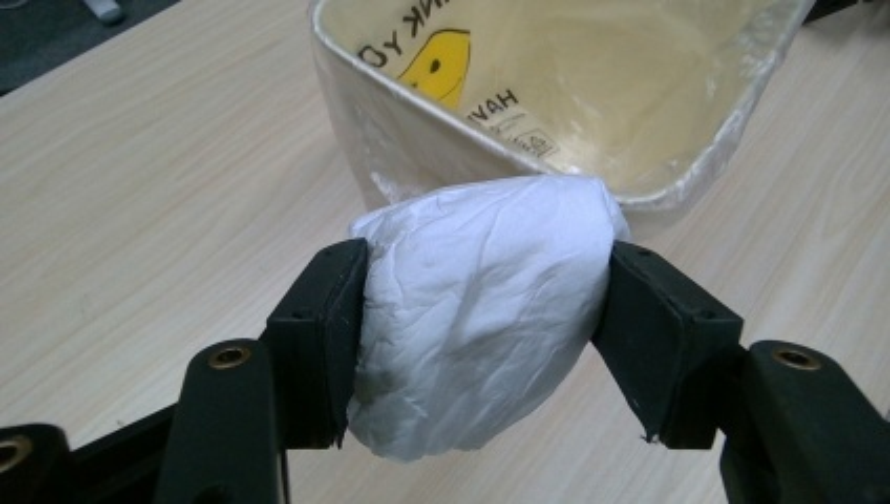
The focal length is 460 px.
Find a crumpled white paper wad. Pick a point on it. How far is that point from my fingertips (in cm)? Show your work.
Where the fingertips would meet: at (483, 282), depth ≈ 11.4 cm
Crumpled white paper wad: at (483, 316), depth ≈ 8.8 cm
Ahead = object depth − fingertip depth = 8.8 − 11.4 = -2.6 cm
Right of the fingertips ≈ -0.2 cm
Down from the fingertips ≈ 0.5 cm
Straight-line distance = √(ahead² + right² + down²) = √((-2.6)² + (-0.2)² + 0.5²) = 2.7 cm
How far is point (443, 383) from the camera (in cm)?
8.9
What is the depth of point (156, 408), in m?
0.25
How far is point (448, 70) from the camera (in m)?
0.28
